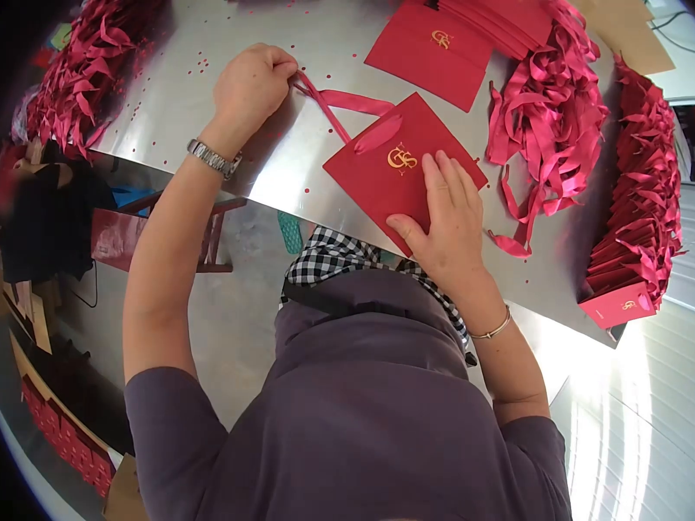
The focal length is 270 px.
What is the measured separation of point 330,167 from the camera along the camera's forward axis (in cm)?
26.9

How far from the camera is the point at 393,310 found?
349 millimetres

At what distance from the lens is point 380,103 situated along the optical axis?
0.835 feet

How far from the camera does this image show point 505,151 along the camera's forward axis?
0.268 m

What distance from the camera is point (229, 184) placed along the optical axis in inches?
11.39

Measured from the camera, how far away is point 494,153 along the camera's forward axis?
10.65 inches

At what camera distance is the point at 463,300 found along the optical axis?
9.98 inches

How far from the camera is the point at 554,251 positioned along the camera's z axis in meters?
0.317

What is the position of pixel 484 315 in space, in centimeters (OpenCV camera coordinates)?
(14.5, 5.8, 25.1)

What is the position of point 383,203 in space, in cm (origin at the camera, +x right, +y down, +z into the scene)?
(3.8, -6.2, 28.3)

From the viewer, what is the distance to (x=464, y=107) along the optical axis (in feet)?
0.864

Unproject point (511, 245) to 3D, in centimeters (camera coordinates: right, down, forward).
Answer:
(20.8, -2.2, 29.2)
